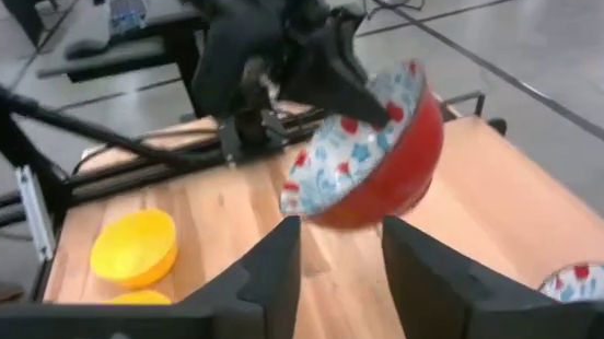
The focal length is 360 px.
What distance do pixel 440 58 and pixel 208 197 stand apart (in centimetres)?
246.2

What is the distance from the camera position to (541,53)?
8.067 ft

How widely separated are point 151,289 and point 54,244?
0.694 feet

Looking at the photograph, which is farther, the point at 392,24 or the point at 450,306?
the point at 392,24

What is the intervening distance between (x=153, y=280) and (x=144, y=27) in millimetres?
807

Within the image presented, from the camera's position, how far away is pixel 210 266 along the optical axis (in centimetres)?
51.9

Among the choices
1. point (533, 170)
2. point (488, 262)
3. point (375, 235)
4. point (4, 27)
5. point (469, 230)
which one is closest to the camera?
point (488, 262)

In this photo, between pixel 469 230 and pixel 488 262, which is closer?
pixel 488 262

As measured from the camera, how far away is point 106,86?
2882 millimetres

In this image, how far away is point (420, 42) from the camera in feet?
9.285

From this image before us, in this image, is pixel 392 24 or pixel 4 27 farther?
pixel 4 27

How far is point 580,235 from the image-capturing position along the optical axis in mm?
315

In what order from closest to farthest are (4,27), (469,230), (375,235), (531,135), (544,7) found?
1. (469,230)
2. (375,235)
3. (531,135)
4. (544,7)
5. (4,27)

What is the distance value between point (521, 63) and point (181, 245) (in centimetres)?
264.8

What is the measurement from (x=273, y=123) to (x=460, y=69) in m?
2.181

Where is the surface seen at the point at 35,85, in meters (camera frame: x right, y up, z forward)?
(-2.316, 0.728, 3.088)

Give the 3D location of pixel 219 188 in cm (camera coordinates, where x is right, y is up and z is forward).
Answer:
(-14.7, -3.4, 63.6)

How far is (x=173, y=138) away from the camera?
0.758 m

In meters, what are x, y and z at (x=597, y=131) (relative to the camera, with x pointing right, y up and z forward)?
(1.549, 0.198, 1.814)

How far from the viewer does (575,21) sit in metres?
2.739

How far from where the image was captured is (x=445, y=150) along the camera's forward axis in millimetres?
420

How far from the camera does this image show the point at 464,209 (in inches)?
13.97

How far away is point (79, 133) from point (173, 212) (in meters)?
0.194
